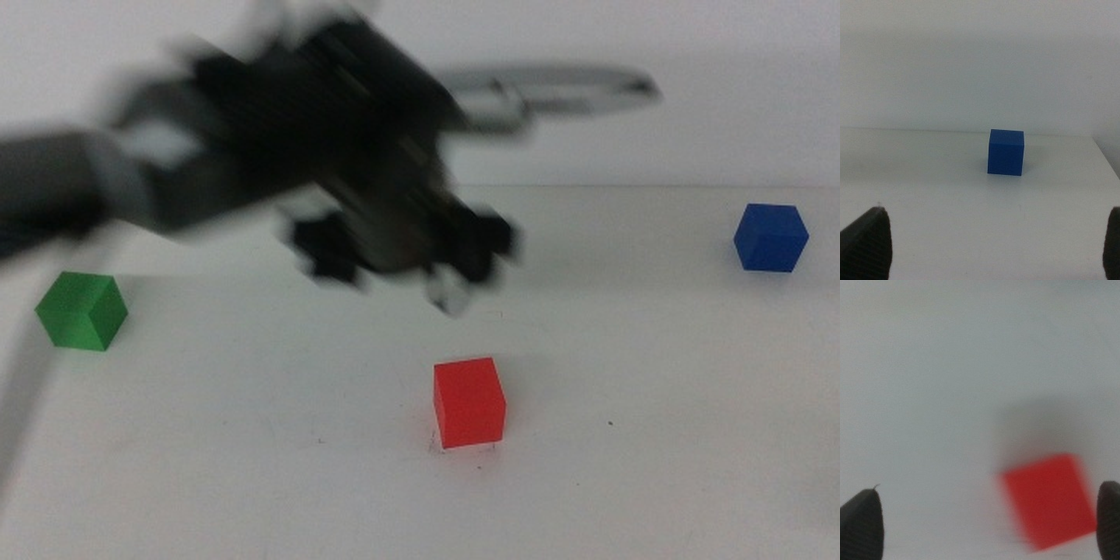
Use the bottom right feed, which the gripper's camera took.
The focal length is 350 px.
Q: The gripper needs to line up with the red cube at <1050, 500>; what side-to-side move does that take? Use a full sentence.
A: For the fingers to line up with the red cube at <1050, 500>, the hand should shift 43 millimetres to the right.
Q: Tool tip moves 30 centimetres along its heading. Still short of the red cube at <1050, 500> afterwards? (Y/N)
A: N
